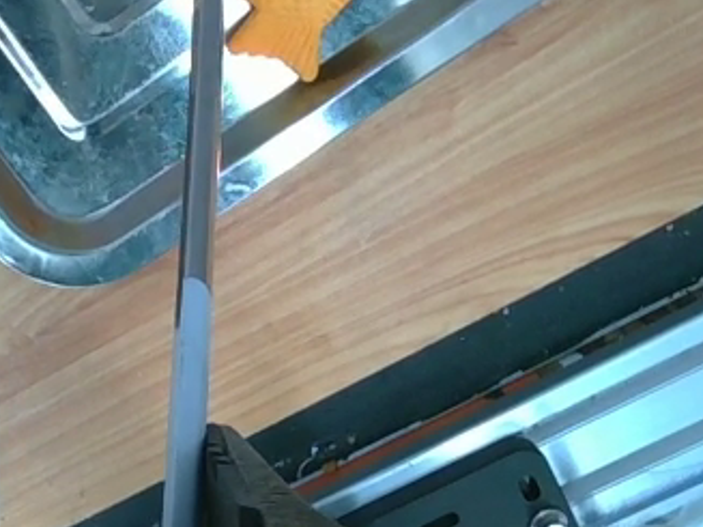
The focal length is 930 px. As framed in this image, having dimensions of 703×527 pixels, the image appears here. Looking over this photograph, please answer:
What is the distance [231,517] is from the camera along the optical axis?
11.2 centimetres

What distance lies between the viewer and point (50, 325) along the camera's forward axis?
0.307m

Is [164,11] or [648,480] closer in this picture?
[164,11]

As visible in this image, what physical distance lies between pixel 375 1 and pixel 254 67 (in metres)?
0.041

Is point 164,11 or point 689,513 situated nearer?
point 164,11

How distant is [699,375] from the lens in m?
0.369

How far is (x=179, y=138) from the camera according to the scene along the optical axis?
0.976 feet

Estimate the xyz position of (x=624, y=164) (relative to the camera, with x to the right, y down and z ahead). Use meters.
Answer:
(0.086, -0.031, 0.336)

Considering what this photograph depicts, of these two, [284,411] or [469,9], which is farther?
[284,411]

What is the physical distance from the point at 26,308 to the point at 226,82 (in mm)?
101

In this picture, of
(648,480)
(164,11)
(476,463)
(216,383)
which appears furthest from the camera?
(648,480)

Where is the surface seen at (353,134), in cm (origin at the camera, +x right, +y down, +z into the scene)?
(-0.1, -4.1, 31.1)

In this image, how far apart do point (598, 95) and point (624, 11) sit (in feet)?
0.084

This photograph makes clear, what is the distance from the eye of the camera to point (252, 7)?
11.22 inches

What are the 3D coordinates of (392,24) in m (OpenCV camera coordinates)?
(0.011, -0.073, 0.302)

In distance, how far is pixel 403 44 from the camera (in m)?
0.298

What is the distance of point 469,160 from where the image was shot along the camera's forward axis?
0.323m

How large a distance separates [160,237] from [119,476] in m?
0.096

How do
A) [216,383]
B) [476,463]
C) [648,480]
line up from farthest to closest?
1. [648,480]
2. [476,463]
3. [216,383]

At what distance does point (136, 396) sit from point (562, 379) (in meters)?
0.155

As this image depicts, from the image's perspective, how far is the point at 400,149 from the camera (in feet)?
1.039

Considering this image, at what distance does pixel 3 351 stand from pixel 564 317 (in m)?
0.206

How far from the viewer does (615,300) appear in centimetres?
37.2
